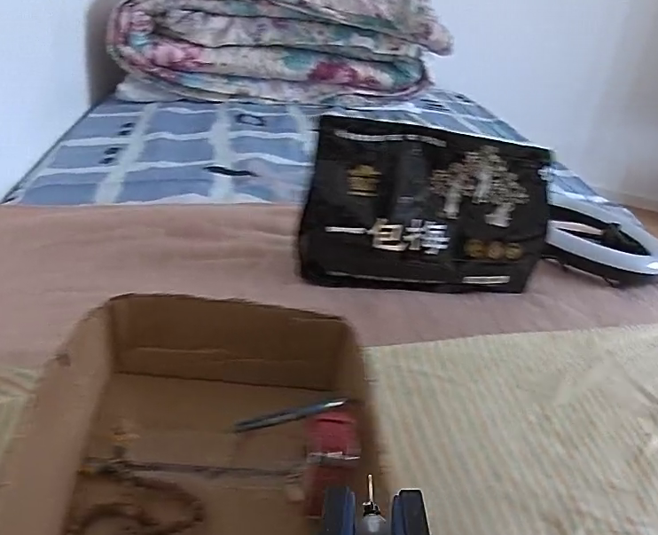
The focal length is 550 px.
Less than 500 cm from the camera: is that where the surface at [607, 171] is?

Yes

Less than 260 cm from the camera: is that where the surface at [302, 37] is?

Yes

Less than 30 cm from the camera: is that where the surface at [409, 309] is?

No

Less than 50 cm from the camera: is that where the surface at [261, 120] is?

No

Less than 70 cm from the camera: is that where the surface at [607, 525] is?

Yes

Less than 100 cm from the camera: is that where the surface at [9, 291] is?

Yes

